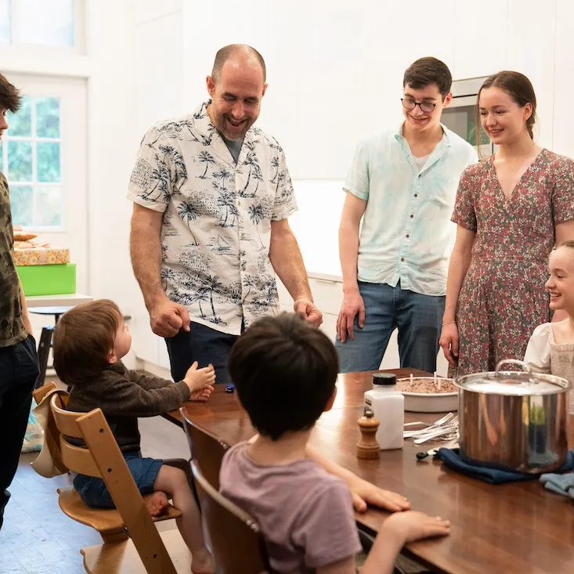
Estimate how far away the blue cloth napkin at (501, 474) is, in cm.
167.7
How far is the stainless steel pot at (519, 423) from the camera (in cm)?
165.7
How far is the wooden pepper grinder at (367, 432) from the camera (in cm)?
180.0
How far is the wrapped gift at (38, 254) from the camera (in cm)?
438.7
